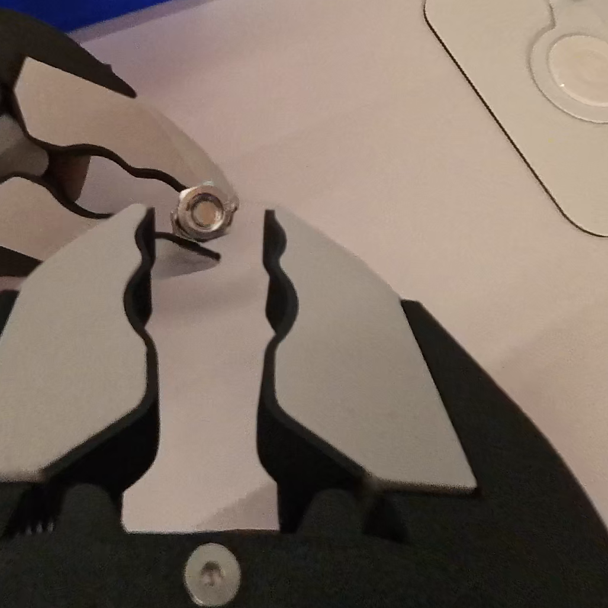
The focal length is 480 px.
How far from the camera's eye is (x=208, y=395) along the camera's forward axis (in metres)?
0.268

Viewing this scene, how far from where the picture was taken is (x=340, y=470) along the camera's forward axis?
0.070 meters

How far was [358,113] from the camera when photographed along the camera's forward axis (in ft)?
1.092

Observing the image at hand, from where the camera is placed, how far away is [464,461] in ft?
0.237

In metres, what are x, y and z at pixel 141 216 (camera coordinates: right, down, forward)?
(-0.040, -0.022, 0.108)

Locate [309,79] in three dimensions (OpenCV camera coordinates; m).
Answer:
(0.001, -0.162, 0.329)

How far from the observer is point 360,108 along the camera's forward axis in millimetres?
334

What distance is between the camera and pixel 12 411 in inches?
2.53

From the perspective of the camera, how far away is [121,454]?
70 millimetres

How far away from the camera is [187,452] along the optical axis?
26.0cm

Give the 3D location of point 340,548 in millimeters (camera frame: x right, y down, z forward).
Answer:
(3, 25, 56)

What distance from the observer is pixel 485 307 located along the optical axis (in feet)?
1.066
